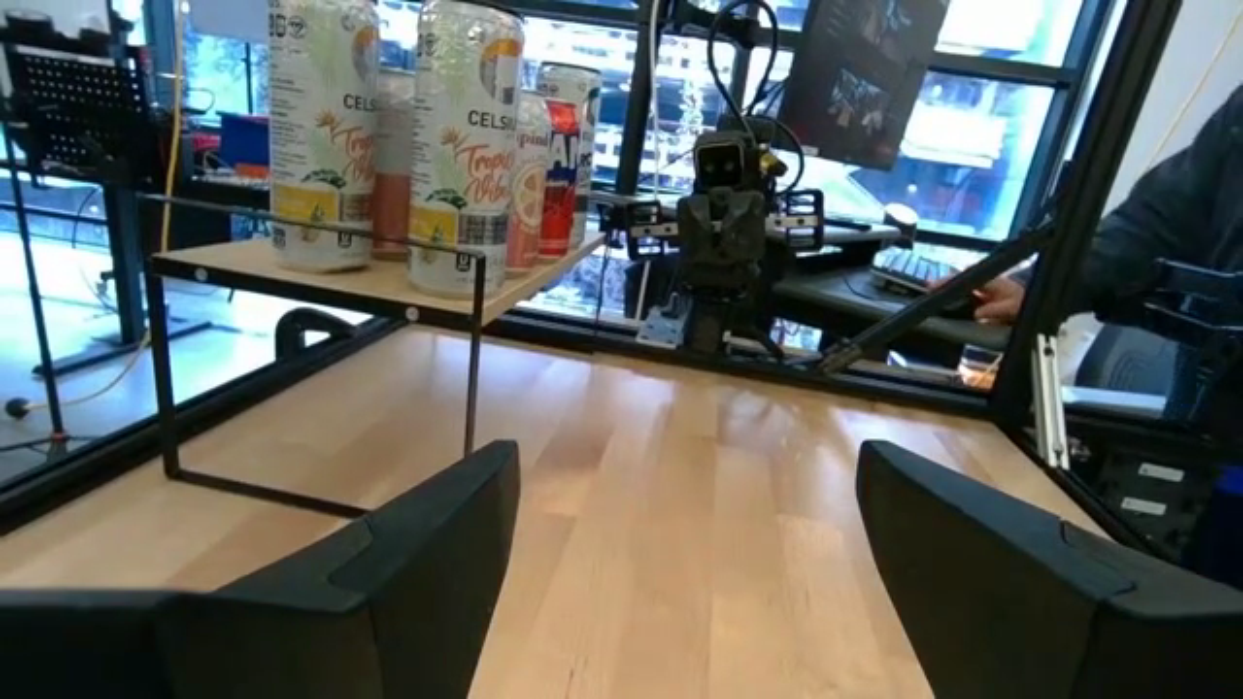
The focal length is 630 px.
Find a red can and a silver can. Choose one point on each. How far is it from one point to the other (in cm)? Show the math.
Red can: pixel (564, 152), depth ≈ 47.4 cm
Silver can: pixel (568, 80), depth ≈ 51.2 cm
Difference across the image ≈ 7.2 cm
Depth difference = 51.2 - 47.4 = 3.8 cm
Distance = √(difference across the image² + depth difference²) = √(7.2² + 3.8²) = 8.1 cm
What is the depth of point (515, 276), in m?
0.428
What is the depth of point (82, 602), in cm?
3.6
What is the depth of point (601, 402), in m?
0.624
